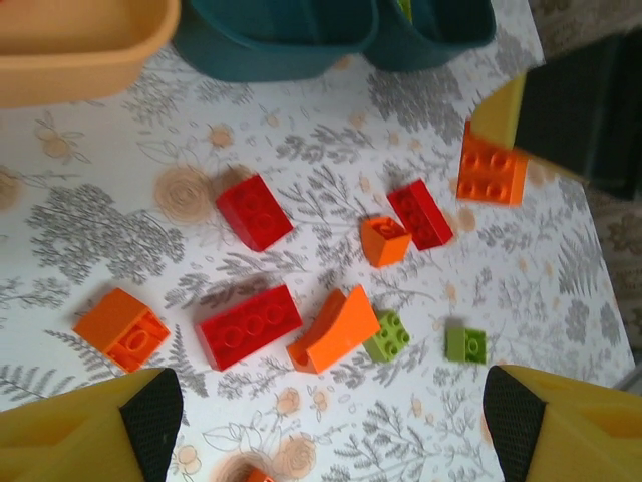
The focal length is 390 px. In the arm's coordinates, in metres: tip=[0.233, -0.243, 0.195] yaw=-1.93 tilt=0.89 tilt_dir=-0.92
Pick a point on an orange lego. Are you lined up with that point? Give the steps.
Orange lego: at (121, 326)
Going straight down, the gripper lands at: (168, 364)
Gap right in the image ≈ -0.031 m
Gap up in the image ≈ 0.020 m
Image right, in the arm's axes = (cos(yaw), sin(yaw)) = (cos(-1.93), sin(-1.93)) = (-0.352, -0.936)
Image up, in the arm's axes = (-sin(yaw), cos(yaw)) = (0.936, -0.352)
Move = gap right × image right + gap up × image up = -0.031 × (-0.352, -0.936) + 0.020 × (0.936, -0.352) = (0.030, 0.022) m
New position = tip + move = (0.233, -0.243) + (0.030, 0.022) = (0.263, -0.221) m
Distance to move = √(0.030² + 0.022²) = 0.037 m
Lined up (within 0.02 m)? 0.037 ≥ 0.02, so no
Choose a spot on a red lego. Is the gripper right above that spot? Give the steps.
Red lego: at (248, 326)
Going straight down, the gripper lands at: (168, 364)
Gap right in the image ≈ 0.043 m
Gap up in the image ≈ 0.022 m
Image right, in the arm's axes = (cos(yaw), sin(yaw)) = (cos(-1.93), sin(-1.93)) = (-0.352, -0.936)
Image up, in the arm's axes = (-sin(yaw), cos(yaw)) = (0.936, -0.352)
Move = gap right × image right + gap up × image up = 0.043 × (-0.352, -0.936) + 0.022 × (0.936, -0.352) = (0.005, -0.048) m
New position = tip + move = (0.233, -0.243) + (0.005, -0.048) = (0.238, -0.291) m
Distance to move = √(0.005² + (-0.048)²) = 0.048 m
Lined up (within 0.02 m)? 0.048 ≥ 0.02, so no
